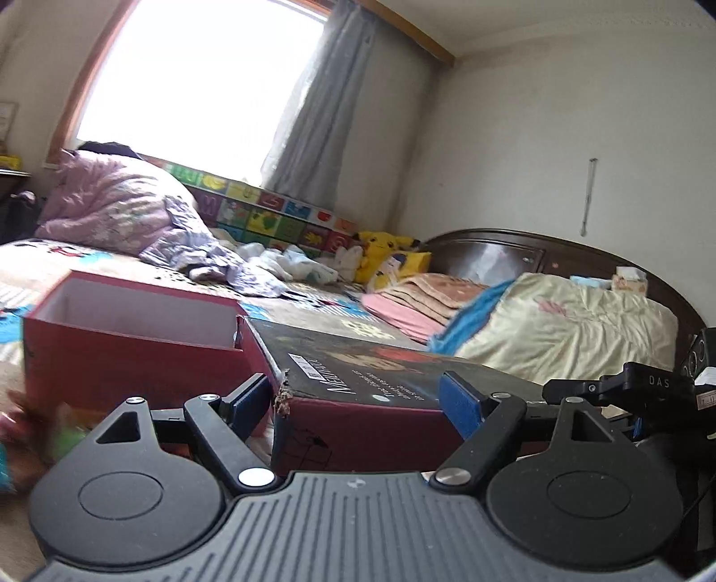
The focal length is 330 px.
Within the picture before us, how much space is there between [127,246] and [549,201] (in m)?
1.84

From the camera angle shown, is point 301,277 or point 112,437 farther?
point 301,277

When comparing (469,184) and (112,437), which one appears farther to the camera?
(469,184)

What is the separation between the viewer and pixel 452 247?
1783 millimetres

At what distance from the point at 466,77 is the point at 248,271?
202.8cm

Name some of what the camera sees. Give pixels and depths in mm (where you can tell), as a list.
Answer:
- yellow plush toy (381, 251): 2051 mm
- open red box (130, 354): 249 mm
- box lid (381, 367)
- pink quilt (117, 206): 1005 mm
- cream quilt (573, 327): 760 mm

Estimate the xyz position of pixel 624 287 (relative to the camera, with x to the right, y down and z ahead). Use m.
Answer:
(0.902, -0.035, 0.851)

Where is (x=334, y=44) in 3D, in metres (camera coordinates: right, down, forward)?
(-0.125, -1.596, 1.669)

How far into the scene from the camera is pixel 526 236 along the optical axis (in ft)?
4.72

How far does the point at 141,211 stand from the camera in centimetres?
108.0

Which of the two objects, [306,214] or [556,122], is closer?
[556,122]

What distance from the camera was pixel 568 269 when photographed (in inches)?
47.67

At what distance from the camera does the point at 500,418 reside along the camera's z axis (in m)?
0.08

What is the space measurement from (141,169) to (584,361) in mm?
1718

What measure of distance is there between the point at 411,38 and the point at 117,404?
265.4 cm

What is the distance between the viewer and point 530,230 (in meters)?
1.47

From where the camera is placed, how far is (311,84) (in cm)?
167.9

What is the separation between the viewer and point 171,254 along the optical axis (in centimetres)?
108.1
